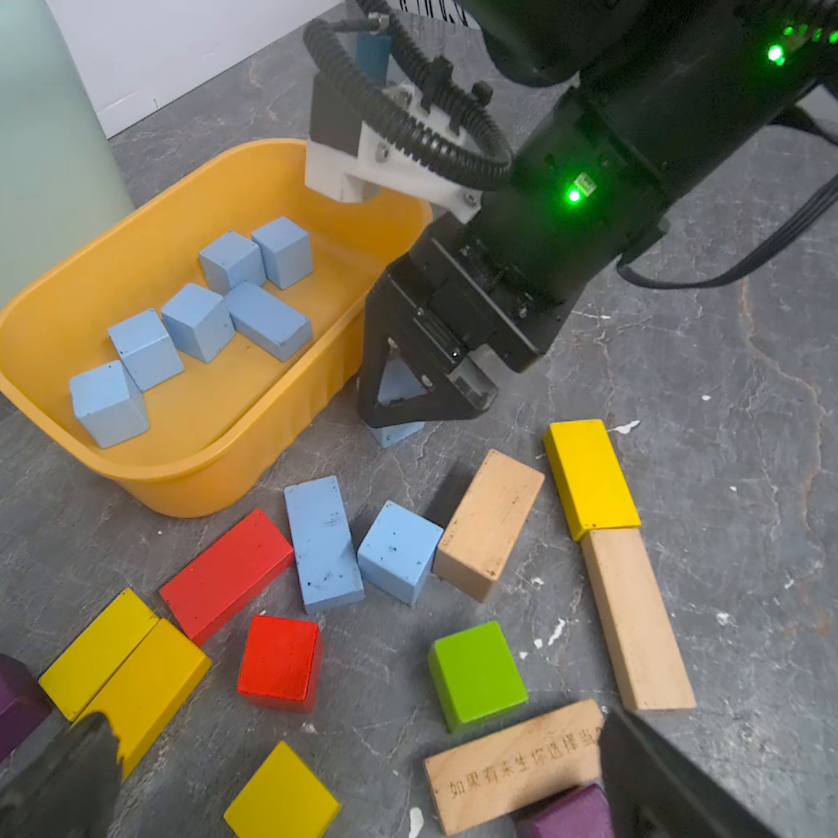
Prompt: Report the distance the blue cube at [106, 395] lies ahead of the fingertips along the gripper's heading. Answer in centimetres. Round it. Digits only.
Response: 20

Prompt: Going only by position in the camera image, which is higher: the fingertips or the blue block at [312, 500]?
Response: the blue block at [312, 500]

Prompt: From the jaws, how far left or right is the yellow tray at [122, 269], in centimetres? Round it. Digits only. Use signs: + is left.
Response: 15

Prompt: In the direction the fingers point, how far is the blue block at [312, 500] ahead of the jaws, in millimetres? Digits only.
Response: 161

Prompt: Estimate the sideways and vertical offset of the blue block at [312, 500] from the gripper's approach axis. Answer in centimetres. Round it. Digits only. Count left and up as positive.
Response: (2, -6)

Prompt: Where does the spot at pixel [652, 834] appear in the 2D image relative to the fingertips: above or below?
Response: below

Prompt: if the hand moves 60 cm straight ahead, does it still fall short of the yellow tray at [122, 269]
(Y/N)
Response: N

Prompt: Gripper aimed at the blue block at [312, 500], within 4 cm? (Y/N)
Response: N

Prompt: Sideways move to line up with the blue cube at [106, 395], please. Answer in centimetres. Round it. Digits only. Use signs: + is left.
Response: 14

